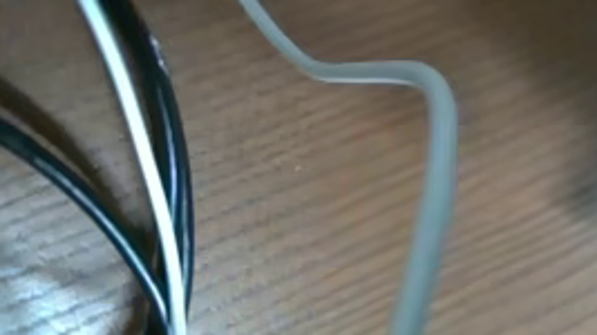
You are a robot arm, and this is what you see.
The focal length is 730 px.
the spot at pixel <490, 222> observed depth = 21 cm
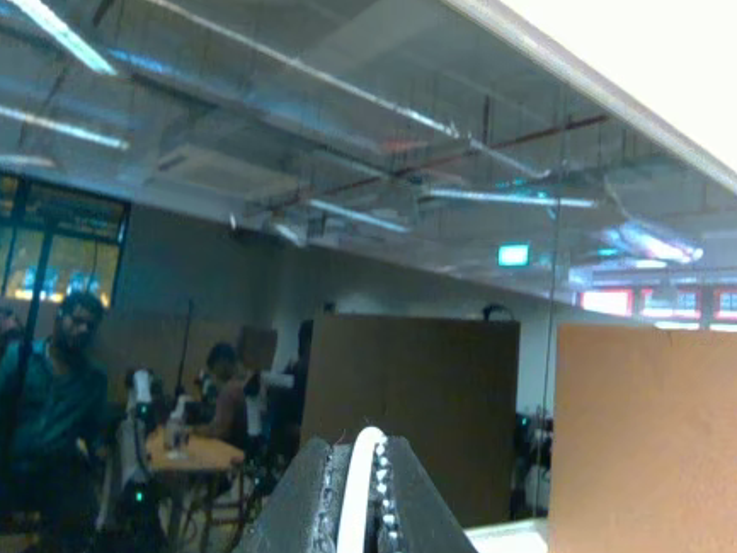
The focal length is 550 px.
the spot at pixel <14, 152> observed depth = 122 cm
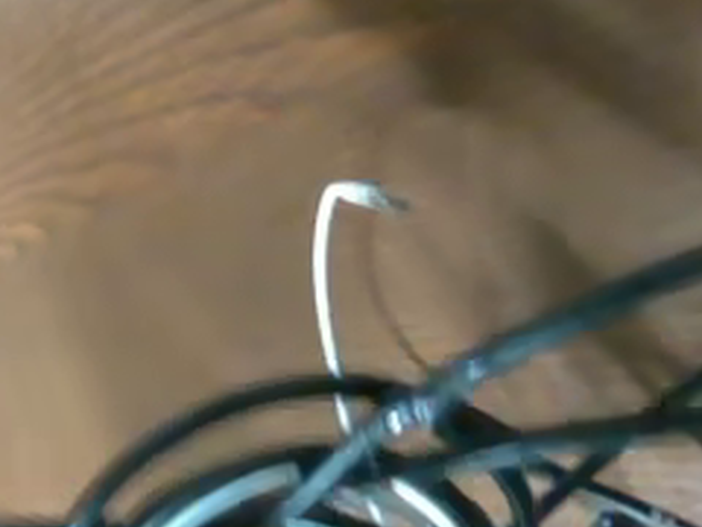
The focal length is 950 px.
the spot at pixel <127, 370> observed depth = 49 cm
